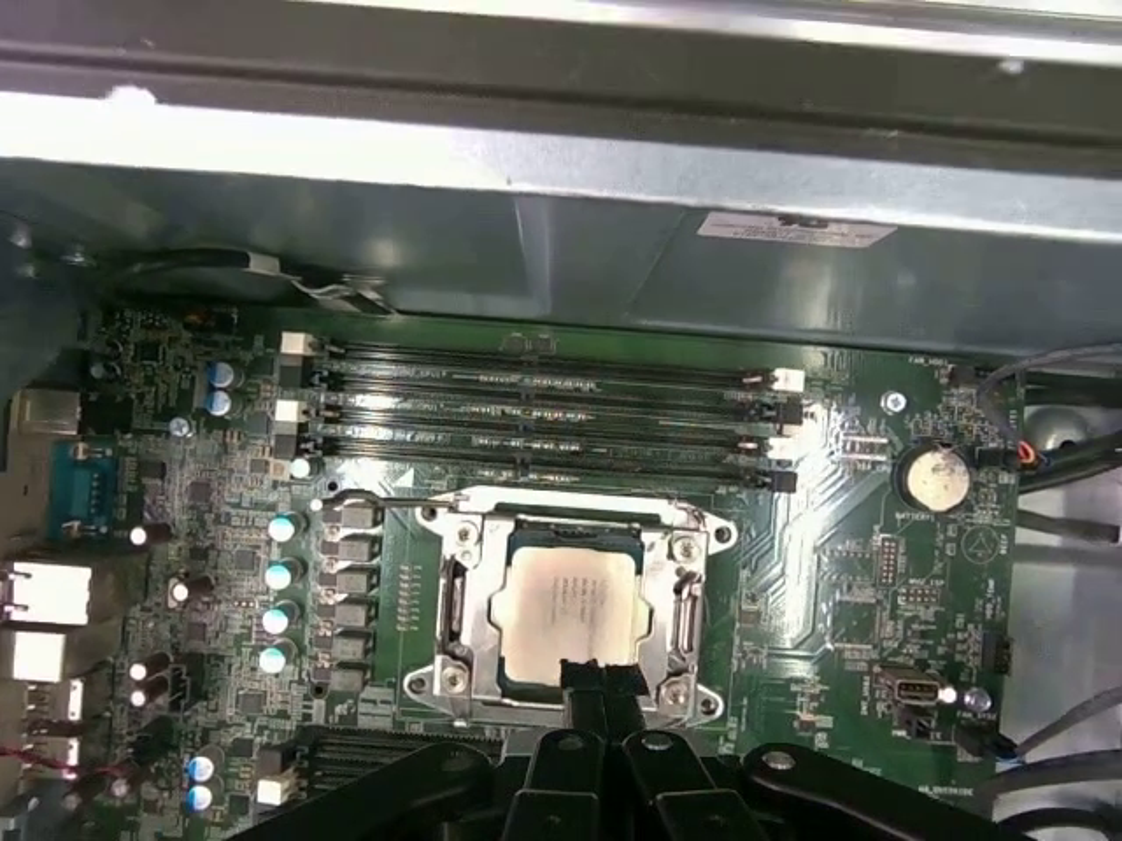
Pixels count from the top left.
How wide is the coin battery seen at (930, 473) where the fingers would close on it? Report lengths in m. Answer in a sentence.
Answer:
The coin battery seen at (930, 473) measures 0.02 m across.
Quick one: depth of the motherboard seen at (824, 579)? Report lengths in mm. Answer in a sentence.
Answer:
The camera is separated from the motherboard seen at (824, 579) by 226 mm.
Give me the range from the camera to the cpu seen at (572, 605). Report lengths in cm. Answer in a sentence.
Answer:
From the lens, the cpu seen at (572, 605) is about 22 cm away.
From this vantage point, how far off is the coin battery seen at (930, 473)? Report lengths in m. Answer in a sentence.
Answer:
In camera coordinates, the coin battery seen at (930, 473) has a depth of 0.22 m.
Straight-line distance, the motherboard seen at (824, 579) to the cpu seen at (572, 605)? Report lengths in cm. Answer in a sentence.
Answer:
A string stretched from the motherboard seen at (824, 579) to the cpu seen at (572, 605) would measure 8 cm.
